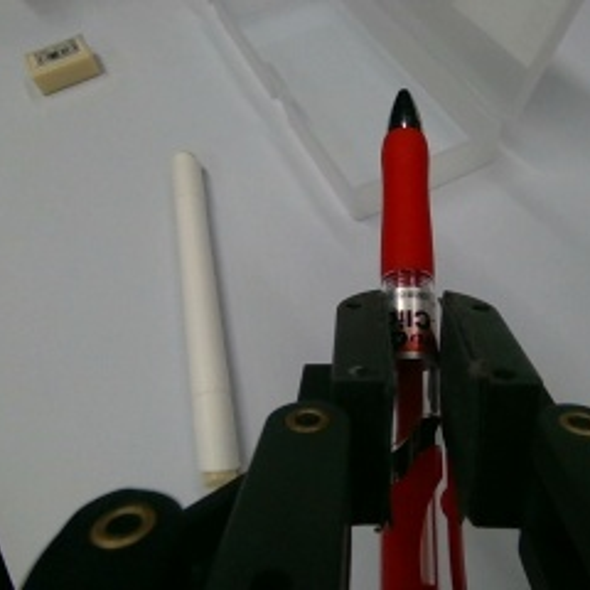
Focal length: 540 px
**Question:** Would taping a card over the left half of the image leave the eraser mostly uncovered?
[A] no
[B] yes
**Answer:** A

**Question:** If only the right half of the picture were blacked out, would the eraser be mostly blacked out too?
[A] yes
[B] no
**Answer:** B

